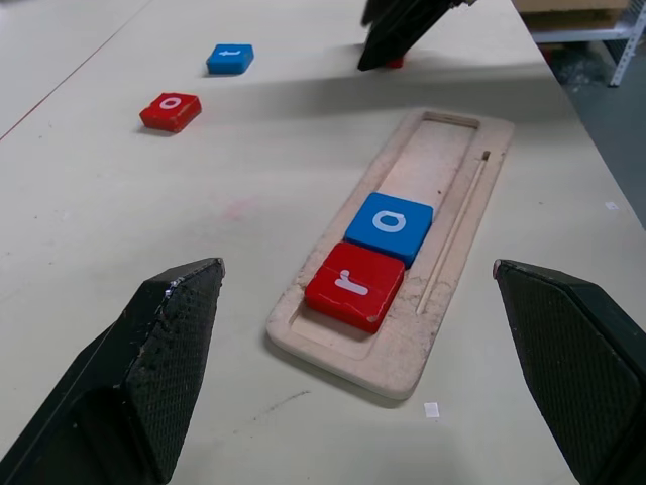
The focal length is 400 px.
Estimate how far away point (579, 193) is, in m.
0.20
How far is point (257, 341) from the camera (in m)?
0.16
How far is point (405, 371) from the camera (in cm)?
14.1
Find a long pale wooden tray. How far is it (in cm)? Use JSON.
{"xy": [440, 162], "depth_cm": 22.1}
